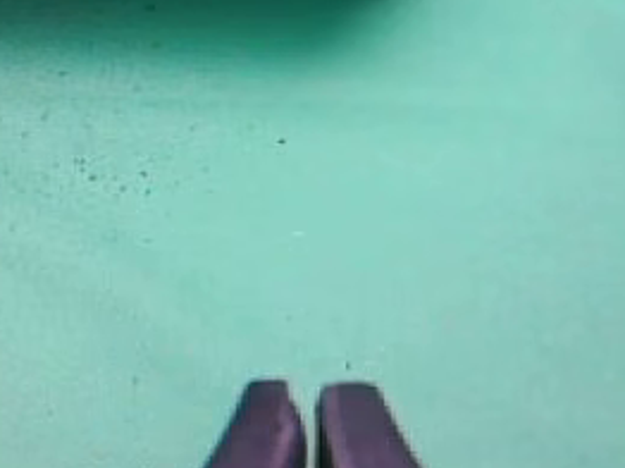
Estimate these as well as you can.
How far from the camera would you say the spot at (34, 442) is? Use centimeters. 27.7 cm
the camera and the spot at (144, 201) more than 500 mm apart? no
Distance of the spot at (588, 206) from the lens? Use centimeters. 33.3 cm
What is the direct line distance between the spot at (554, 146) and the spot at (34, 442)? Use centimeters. 17.4 cm
